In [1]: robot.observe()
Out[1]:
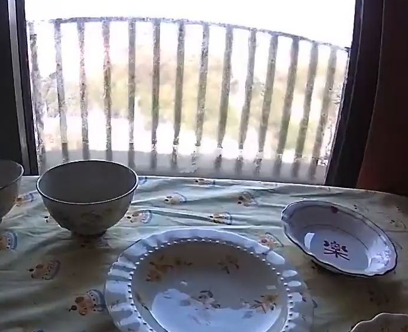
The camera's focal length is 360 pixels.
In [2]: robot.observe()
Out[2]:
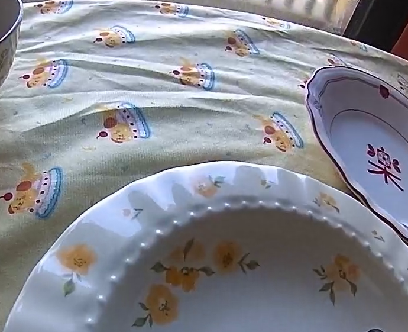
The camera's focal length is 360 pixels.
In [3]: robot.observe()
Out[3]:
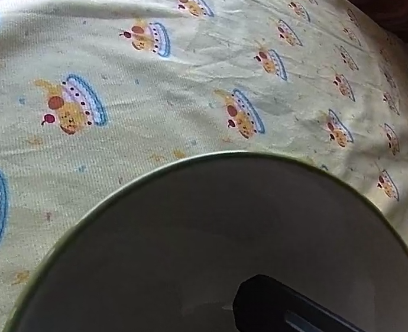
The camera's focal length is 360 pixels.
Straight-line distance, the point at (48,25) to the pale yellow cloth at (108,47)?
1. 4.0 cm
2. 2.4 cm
1. 4.0 cm
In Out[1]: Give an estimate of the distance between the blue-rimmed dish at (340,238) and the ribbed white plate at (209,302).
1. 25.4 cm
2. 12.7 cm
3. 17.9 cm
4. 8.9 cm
1. 25.4 cm
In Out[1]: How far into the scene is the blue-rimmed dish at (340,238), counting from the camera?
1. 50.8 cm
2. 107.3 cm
1. 50.8 cm
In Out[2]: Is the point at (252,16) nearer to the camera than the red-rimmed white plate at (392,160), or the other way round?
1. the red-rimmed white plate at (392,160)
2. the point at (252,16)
1. the red-rimmed white plate at (392,160)
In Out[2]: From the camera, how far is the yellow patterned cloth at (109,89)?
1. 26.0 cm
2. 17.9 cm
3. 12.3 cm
1. 26.0 cm
